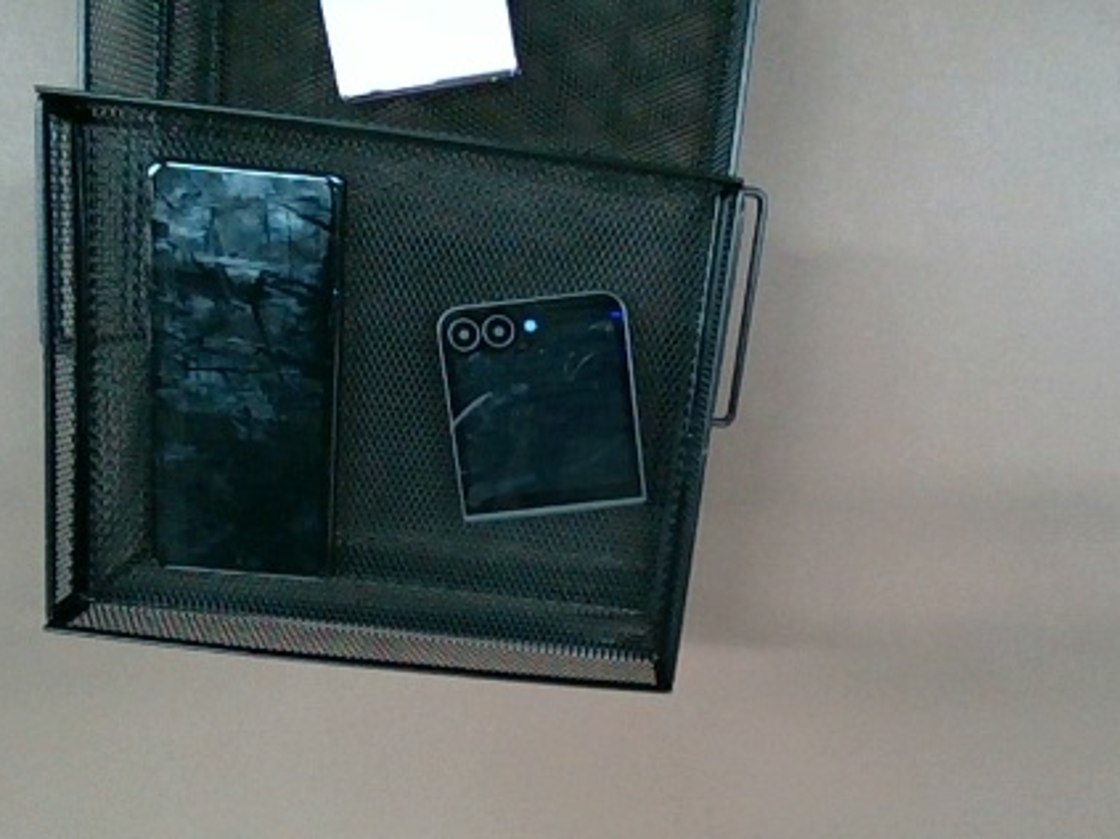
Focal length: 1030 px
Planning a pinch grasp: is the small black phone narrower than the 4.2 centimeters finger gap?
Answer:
Nope.
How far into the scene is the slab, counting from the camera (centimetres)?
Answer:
39.6 centimeters.
